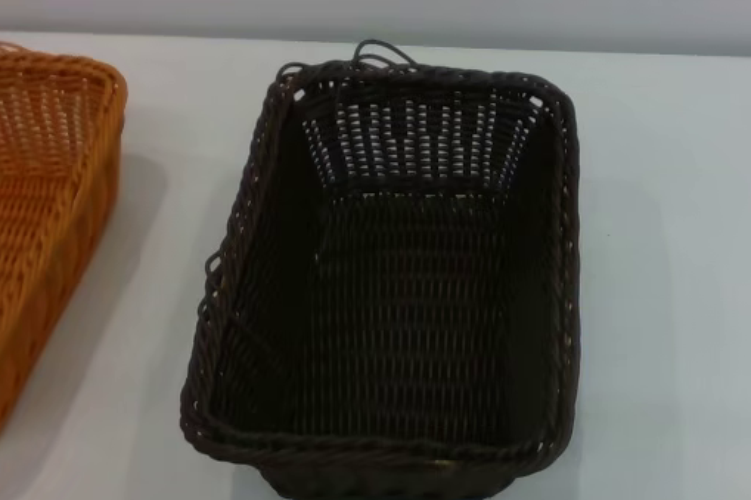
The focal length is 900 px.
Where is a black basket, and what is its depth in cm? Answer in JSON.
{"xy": [391, 282], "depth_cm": 60.7}
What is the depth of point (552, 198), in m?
0.531
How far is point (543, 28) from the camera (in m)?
0.781
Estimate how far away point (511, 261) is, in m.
0.611
